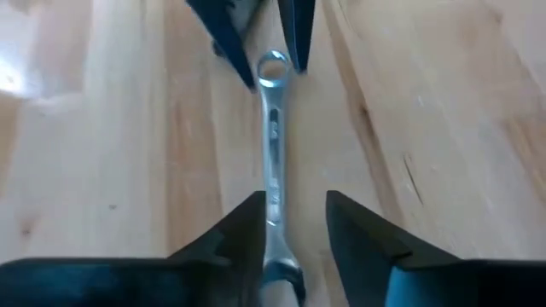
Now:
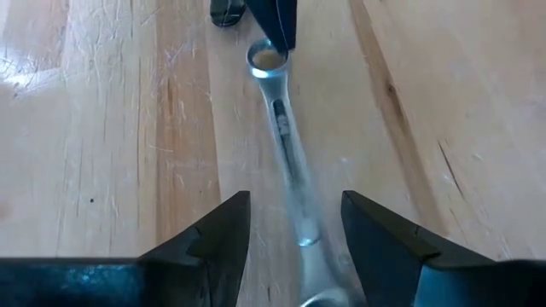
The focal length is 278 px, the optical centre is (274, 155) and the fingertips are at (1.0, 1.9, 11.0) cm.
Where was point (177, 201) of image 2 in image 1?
[185, 207]
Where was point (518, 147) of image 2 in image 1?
[466, 162]
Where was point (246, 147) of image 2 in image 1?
[242, 159]
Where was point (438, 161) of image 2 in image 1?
[402, 172]
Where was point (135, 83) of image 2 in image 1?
[147, 106]
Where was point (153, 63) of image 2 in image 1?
[163, 87]
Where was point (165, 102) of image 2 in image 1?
[174, 122]
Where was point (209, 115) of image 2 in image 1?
[211, 133]
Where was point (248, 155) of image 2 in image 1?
[244, 166]
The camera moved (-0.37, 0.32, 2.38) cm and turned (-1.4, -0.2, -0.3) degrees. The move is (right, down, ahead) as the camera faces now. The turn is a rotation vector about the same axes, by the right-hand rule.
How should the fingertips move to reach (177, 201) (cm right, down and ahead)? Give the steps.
In image 1: (185, 207)
Lens distortion: small
With the camera's turn undone = (185, 207) rotated by (1.4, 0.2, 0.3) degrees = (186, 199)
Disparity in x = 186 − 177 = 9 px, too small to triangulate
Depth by eye ≈ 12.2 cm
Right of the camera = (x − centre x) × depth / focal length = (177 − 274) × 12.2 / 278 = -4.3 cm
Down from the camera = (y − centre y) × depth / focal length = (201 − 155) × 12.2 / 278 = 2.0 cm
From the fingertips = (right, down, depth) − fingertips = (-4.3, 2.0, 12.2) − (1.0, 1.9, 11.0) = (-5.3, 0.1, 1.2) cm
Between the fingers? no
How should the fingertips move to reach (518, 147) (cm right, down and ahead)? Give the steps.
In image 1: (466, 162)
Lens distortion: small
With the camera's turn undone = (466, 162) rotated by (1.4, 0.2, 0.3) degrees = (467, 156)
Disparity in x = 467 − 518 = -51 px
Pixels from centre = 467 − 274 = 193 px
Depth = (focal length × move right − pixels from centre × move ahead) / disparity = (278 × (-0.37) − 193 × 2.38) / (-51) = (-102.86 − 459.34) / (-51) = -562.2 / (-51) = 11.0 cm
Right of the camera = (x − centre x) × depth / focal length = (518 − 274) × 11.0 / 278 = 9.7 cm
Down from the camera = (y − centre y) × depth / focal length = (147 − 155) × 11.0 / 278 = -0.3 cm
From the fingertips = (right, down, depth) − fingertips = (9.7, -0.3, 11.0) − (1.0, 1.9, 11.0) = (8.7, -2.2, 0.0) cm
Between the fingers? no
